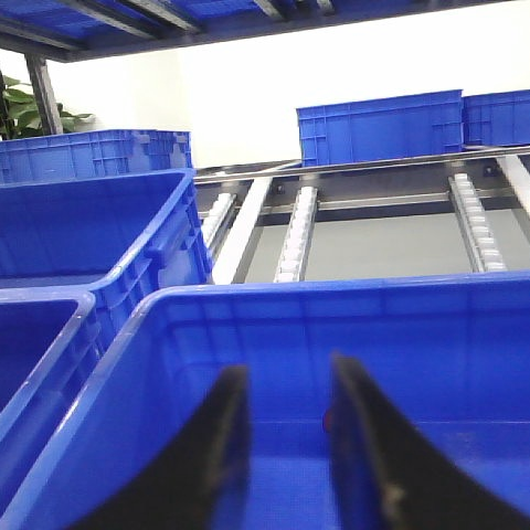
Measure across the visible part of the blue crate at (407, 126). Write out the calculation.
Real size ≈ 42.0 cm
Edges: (301, 137), (460, 120)
Size in pixels = √((460 - 301)² + (137 - 120)²) = 160 px
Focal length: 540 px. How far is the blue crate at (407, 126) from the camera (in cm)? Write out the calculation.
Distance = focal length × real size / size in pixels = 540 × 42.0 / 160 = 141.8 cm
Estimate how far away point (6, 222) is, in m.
0.875
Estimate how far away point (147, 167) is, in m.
1.730
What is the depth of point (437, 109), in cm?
142.8
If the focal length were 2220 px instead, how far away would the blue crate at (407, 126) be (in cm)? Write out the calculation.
Distance = focal length × real size / size in pixels = 2220 × 42.0 / 160 = 582.8 cm
